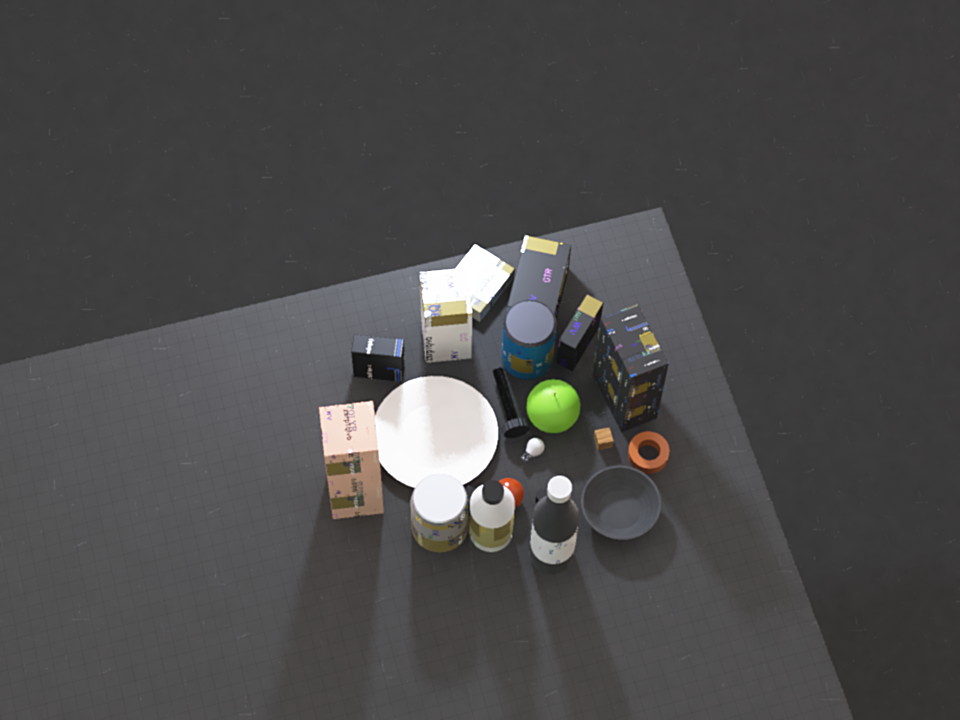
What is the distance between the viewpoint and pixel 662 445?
9.122ft

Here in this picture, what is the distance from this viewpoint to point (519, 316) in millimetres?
2766

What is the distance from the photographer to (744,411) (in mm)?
3740

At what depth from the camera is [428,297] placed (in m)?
2.746

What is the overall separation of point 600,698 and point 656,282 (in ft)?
2.085

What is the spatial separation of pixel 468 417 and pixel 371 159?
1280mm

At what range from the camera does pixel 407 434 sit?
2.799 meters

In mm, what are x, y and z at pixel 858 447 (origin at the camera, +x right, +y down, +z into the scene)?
(702, 162, 3709)

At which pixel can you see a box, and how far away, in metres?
(446,315), 2.735 metres

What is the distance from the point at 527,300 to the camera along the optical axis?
2781mm

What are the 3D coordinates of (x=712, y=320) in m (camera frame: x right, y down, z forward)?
(0.445, -0.076, 3.826)

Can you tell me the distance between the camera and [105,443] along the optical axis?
9.159ft

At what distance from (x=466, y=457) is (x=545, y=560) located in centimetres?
20.3

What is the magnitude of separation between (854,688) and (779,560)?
2.843ft

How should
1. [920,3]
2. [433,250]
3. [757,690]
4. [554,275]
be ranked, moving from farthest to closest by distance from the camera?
1. [920,3]
2. [433,250]
3. [554,275]
4. [757,690]

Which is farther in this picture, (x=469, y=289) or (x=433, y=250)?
(x=433, y=250)

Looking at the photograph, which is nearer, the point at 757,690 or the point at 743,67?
the point at 757,690

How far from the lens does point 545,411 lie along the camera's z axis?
9.037 ft
